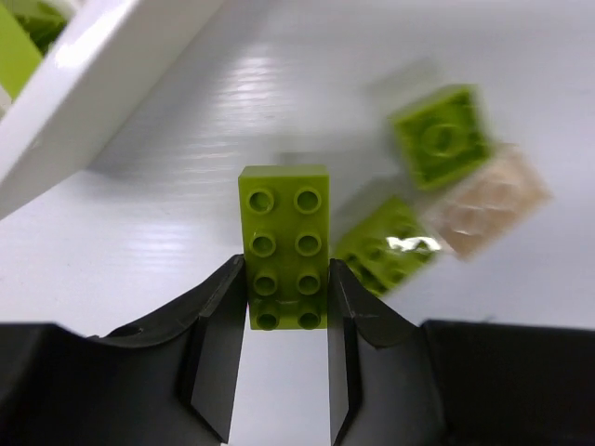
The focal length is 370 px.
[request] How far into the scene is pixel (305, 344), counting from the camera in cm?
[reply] 20.7 centimeters
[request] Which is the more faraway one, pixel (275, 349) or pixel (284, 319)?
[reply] pixel (275, 349)
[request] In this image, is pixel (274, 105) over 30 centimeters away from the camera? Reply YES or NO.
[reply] NO
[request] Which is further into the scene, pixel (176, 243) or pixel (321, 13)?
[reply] pixel (176, 243)
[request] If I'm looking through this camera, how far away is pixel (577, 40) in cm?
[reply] 14.7 centimeters
